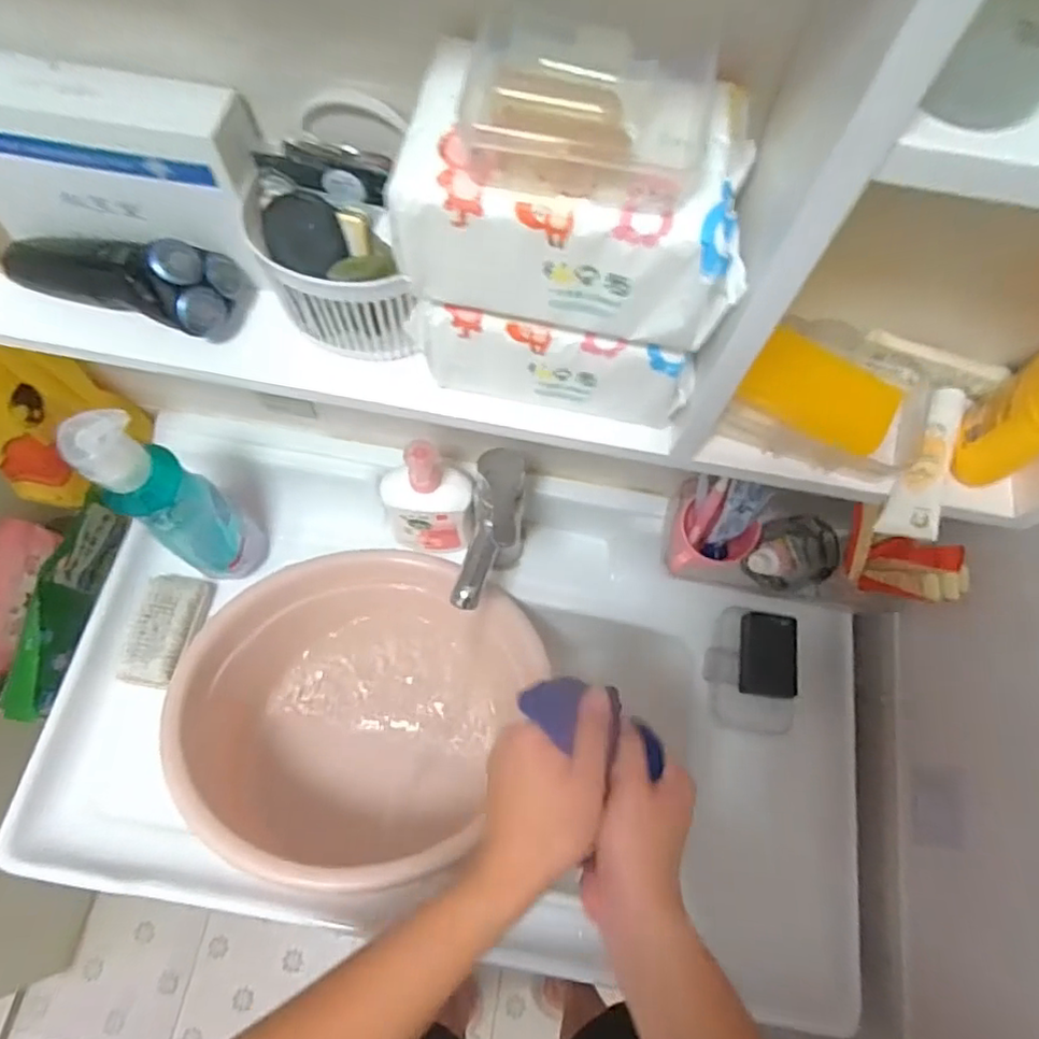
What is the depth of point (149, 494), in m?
0.593
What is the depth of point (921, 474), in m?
0.406
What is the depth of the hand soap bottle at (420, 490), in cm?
69.3
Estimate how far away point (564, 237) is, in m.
0.271
